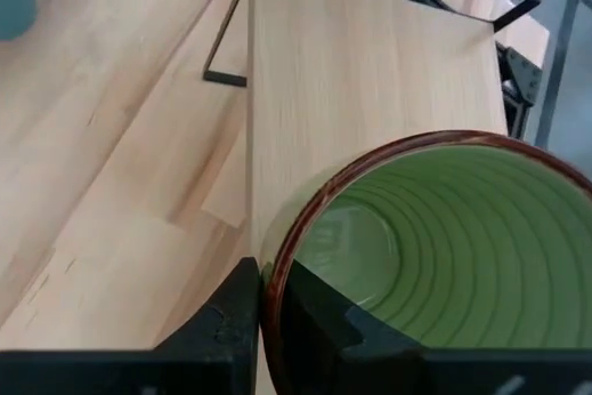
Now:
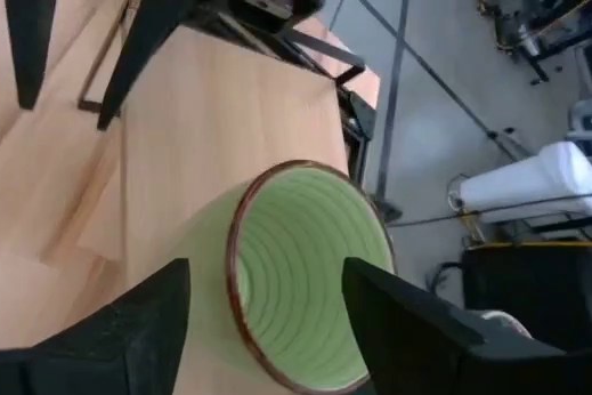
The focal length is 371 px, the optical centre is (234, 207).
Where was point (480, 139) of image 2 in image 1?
out of view
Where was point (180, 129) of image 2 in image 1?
[308, 83]
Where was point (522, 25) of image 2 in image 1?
out of view
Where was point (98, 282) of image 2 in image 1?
[219, 248]
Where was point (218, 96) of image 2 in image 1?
[350, 47]
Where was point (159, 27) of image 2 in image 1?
moved
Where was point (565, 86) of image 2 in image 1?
out of view
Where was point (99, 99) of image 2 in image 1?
[222, 69]
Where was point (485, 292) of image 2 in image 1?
out of view
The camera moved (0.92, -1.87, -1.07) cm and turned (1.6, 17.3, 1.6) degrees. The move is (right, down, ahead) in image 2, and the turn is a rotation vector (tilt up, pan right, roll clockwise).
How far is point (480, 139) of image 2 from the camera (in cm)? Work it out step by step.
Match in image 1: out of view, so can't triangulate
Depth ≈ 279.1 cm
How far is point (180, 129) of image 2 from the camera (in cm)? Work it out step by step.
Match in image 1: (308, 83)
Lens distortion: small
Corrected for the turn = (308, 83) rotated by (-1.6, -17.3, -1.6) degrees = (191, 96)
Parallax in y = 96 - 129 = -33 px
Pixels from centre = 96 - 207 = -111 px
Depth = (focal length · move down - pixels from centre · move ahead) / parallax = (371 · (-1.87) - (-111) · (-1.07)) / (-33) = (-693.77 - 118.77) / (-33) = -812.54 / (-33) = 24.6 cm
